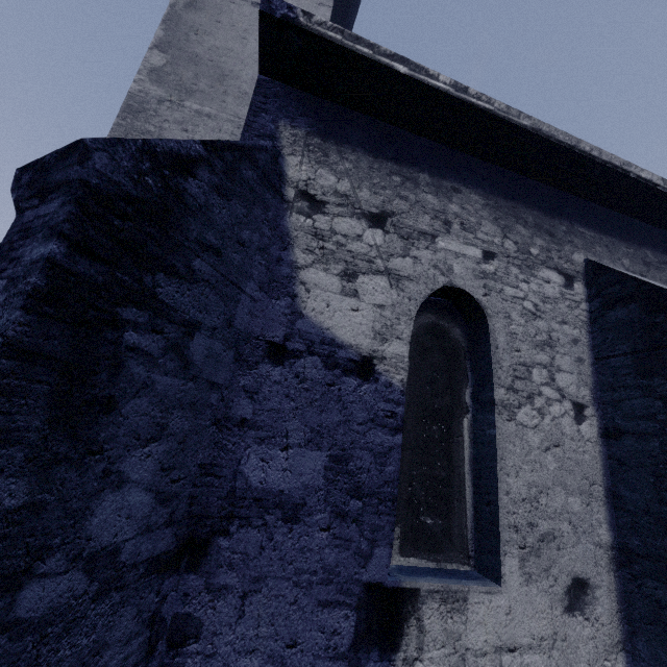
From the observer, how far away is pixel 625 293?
138 inches

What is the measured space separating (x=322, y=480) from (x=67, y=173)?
247cm

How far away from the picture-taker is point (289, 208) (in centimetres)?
312

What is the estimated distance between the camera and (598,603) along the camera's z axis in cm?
294

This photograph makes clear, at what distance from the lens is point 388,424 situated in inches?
112

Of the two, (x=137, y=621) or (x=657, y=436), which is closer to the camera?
(x=137, y=621)

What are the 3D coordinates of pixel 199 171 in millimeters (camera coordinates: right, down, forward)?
(-904, -1093, 2250)

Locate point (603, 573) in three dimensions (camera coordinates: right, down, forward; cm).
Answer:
(246, 219, 304)

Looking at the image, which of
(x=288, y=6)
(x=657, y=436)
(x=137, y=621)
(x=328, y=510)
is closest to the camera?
(x=137, y=621)

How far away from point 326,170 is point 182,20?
19.9 ft

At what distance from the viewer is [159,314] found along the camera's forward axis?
2.01 metres

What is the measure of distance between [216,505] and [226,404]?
0.70 metres

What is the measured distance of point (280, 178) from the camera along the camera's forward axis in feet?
10.2

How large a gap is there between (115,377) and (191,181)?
1.32 meters

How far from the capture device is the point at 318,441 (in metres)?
2.65

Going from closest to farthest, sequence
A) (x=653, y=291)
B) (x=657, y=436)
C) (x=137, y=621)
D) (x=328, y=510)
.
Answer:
1. (x=137, y=621)
2. (x=328, y=510)
3. (x=657, y=436)
4. (x=653, y=291)

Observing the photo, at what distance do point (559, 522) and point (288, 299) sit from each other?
3182 mm

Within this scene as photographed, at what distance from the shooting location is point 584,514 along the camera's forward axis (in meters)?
3.14

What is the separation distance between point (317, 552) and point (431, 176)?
3804 millimetres

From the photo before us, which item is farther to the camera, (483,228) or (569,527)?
(483,228)

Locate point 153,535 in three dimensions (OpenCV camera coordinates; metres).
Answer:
(-1.08, 1.21, 2.01)

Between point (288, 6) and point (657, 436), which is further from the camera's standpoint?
point (657, 436)

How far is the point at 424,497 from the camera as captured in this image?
311 cm
